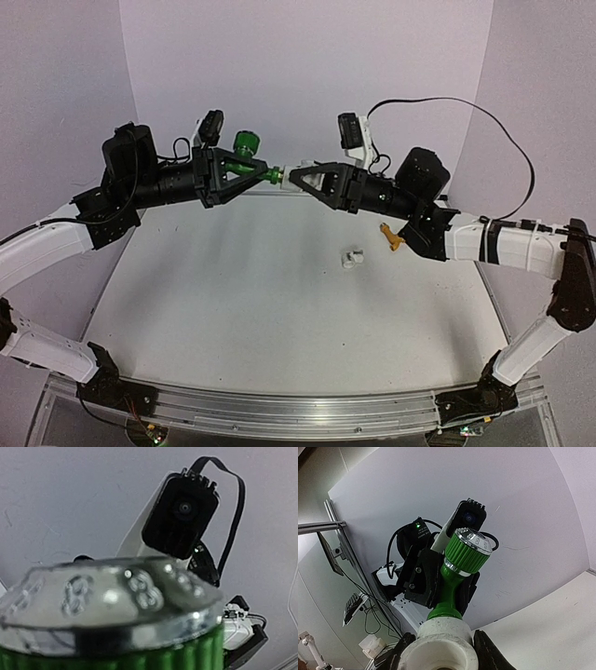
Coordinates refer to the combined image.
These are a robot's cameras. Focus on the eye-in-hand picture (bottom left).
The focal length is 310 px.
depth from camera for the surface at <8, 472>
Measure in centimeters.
71.5

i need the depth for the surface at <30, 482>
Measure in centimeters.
71.6

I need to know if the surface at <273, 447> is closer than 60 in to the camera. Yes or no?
Yes

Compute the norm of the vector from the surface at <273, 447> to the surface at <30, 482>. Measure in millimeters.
586

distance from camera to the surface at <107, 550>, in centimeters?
73.6

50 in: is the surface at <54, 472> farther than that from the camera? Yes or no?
No

